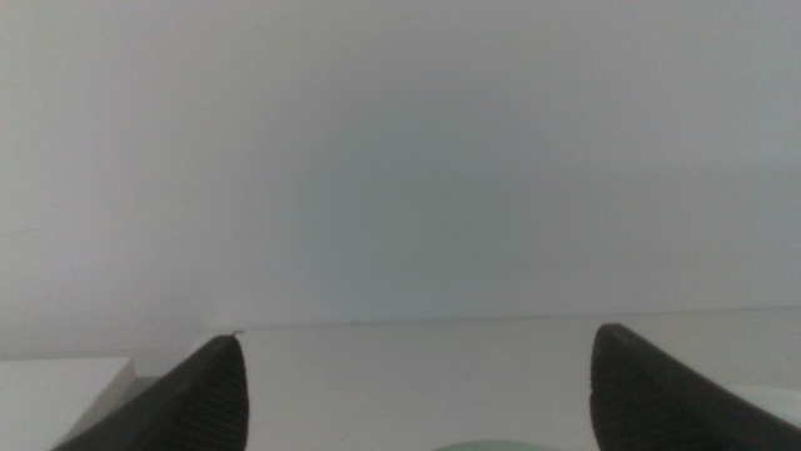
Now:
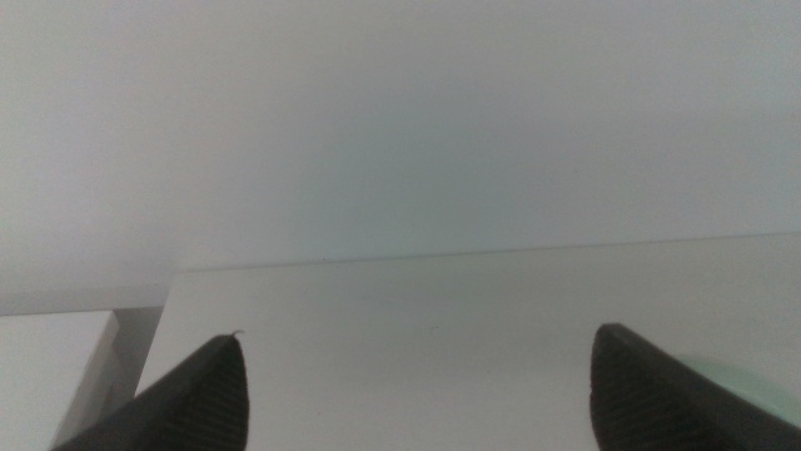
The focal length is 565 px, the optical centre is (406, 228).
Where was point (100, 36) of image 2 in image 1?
[172, 82]
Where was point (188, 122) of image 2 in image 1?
[237, 164]
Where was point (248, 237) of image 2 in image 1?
[279, 291]
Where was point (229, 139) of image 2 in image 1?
[272, 183]
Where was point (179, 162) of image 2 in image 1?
[223, 205]
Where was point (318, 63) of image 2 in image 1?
[360, 109]
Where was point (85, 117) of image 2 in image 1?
[145, 157]
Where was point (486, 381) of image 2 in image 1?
[529, 416]
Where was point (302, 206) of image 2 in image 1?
[335, 256]
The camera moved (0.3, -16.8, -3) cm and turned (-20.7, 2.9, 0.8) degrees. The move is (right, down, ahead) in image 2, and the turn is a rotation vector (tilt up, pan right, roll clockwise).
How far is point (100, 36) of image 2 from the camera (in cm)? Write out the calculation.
Match in image 1: (172, 82)
Lens distortion: small
Without the rotation = (172, 82) rotated by (20.7, -2.9, -0.8) degrees = (86, -174)
Disparity in y = -174 - 36 = -210 px
Pixels from centre = -174 - 228 = -402 px
Depth = (focal length * move down - pixels from centre * move ahead) / disparity = (565 * (-16.8) - (-402) * (-3)) / (-210) = (-9492 - 1206) / (-210) = -10698 / (-210) = 50.9 cm
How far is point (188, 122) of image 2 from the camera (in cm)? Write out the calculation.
Match in image 1: (237, 164)
Lens distortion: small
Without the rotation = (237, 164) rotated by (20.7, -2.9, -0.8) degrees = (181, -62)
Disparity in y = -62 - 122 = -184 px
Pixels from centre = -62 - 228 = -290 px
Depth = (focal length * move down - pixels from centre * move ahead) / disparity = (565 * (-16.8) - (-290) * (-3)) / (-184) = (-9492 - 870) / (-184) = -10362 / (-184) = 56.3 cm
